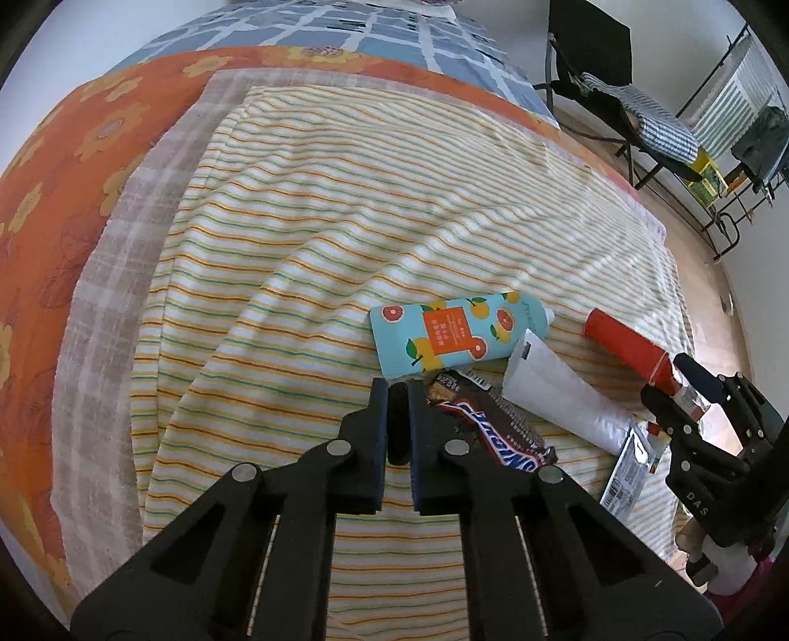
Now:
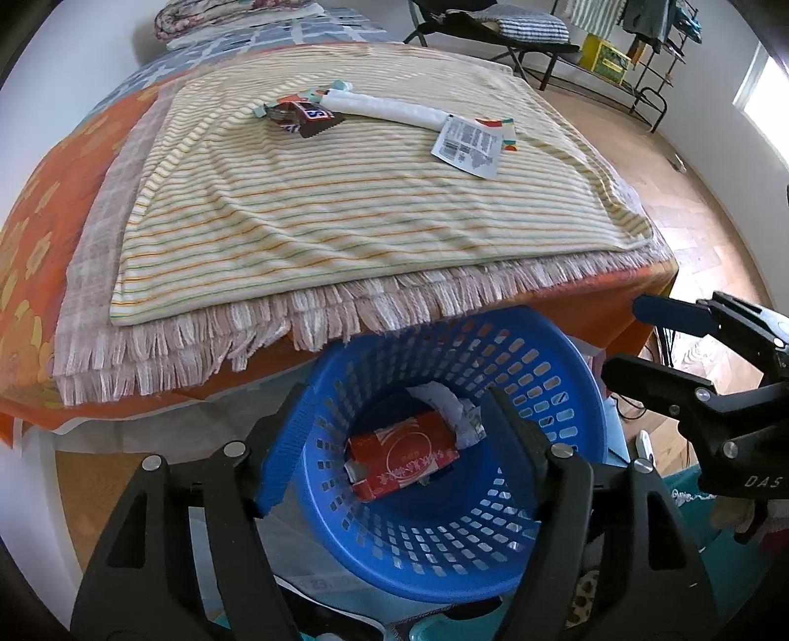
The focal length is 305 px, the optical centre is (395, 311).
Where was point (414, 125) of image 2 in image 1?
[598, 447]
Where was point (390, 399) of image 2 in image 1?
hidden
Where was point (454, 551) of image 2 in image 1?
out of view
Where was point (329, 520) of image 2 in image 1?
out of view
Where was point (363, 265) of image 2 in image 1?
out of view
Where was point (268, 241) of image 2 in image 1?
out of view
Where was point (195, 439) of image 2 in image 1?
hidden
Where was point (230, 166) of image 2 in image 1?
hidden
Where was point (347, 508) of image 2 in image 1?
out of view
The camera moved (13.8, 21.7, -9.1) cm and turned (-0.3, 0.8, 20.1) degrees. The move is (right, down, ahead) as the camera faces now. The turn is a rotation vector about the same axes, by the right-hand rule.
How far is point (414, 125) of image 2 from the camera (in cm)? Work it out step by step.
Match in image 1: (598, 447)
Lens distortion: too large to triangulate
Depth by eye ≈ 25.3 cm
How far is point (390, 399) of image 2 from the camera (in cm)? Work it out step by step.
Match in image 1: hidden, so can't triangulate
Depth by eye ≈ 40.9 cm
